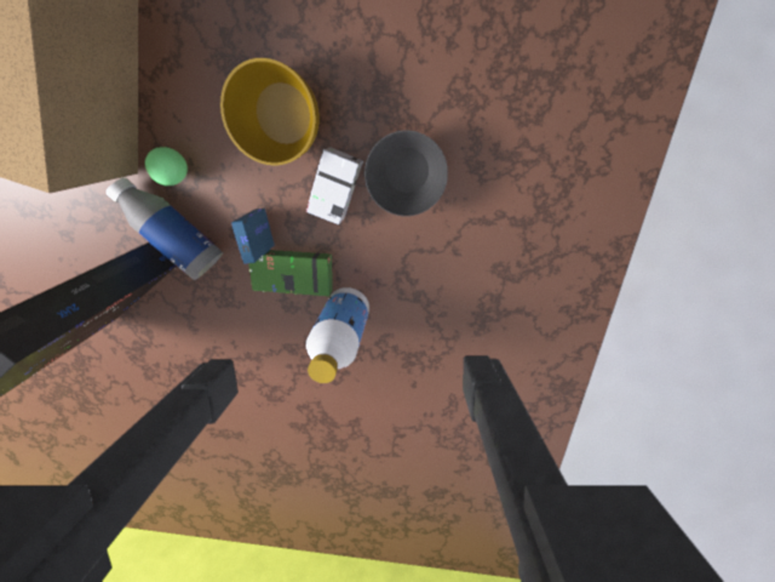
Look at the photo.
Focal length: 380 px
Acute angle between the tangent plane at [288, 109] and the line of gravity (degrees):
90
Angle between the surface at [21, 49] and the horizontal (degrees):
0
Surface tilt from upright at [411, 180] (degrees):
90
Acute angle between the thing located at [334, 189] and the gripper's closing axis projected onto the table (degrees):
67
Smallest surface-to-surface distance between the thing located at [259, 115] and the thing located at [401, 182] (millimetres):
59
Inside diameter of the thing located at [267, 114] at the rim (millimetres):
94
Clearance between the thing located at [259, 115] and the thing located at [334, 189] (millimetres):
13
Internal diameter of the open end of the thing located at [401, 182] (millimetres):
88
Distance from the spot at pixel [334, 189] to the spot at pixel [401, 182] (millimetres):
80
